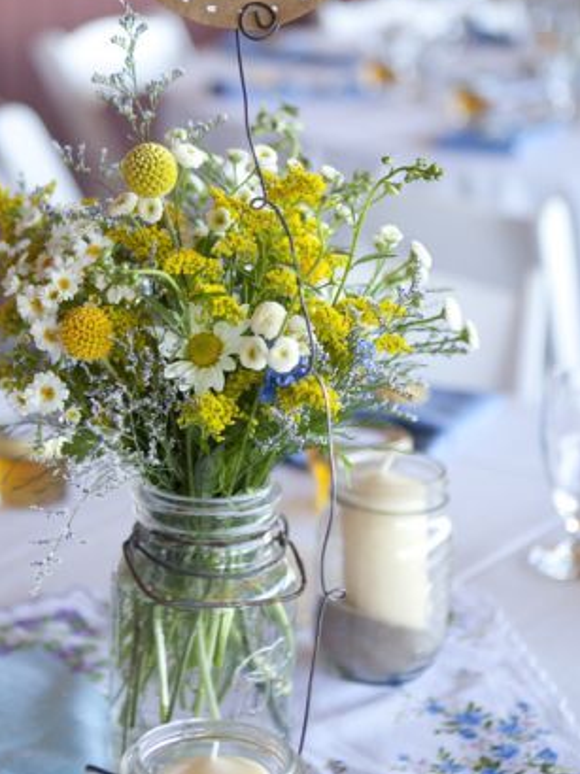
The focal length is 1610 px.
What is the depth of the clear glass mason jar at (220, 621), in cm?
99.8
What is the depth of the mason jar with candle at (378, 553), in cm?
119.9
